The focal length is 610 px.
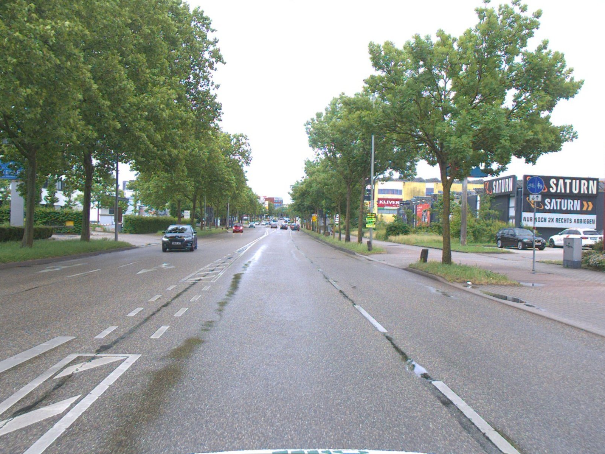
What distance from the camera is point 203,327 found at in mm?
9028

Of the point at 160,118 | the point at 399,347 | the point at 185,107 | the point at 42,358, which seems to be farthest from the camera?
the point at 185,107

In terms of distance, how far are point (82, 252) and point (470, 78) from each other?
1916cm

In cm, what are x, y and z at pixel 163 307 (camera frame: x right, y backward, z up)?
(-251, -1100, -139)

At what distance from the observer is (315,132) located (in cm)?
4181

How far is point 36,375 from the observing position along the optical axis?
240 inches

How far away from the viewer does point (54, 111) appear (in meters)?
19.9

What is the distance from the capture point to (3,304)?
449 inches

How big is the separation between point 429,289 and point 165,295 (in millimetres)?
6698

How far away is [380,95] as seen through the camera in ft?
65.5

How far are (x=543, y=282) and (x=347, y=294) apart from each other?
6.89 meters

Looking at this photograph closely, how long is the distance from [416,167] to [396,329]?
117 ft

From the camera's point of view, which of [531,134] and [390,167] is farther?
[390,167]

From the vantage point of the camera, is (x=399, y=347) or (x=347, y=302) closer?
(x=399, y=347)

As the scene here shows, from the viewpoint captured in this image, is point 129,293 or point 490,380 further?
point 129,293

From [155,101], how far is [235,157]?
46.6 meters

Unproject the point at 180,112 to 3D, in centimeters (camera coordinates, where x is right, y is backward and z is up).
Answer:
(-569, -2826, 506)

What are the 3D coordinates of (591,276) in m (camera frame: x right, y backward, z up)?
(8.88, -18.96, -1.45)

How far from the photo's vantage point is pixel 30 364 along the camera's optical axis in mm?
6540

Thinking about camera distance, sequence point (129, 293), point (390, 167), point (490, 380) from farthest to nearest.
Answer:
1. point (390, 167)
2. point (129, 293)
3. point (490, 380)

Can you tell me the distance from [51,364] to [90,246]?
24701 millimetres

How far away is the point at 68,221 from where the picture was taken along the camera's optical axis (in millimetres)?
49851

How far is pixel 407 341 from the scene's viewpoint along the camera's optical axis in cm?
828
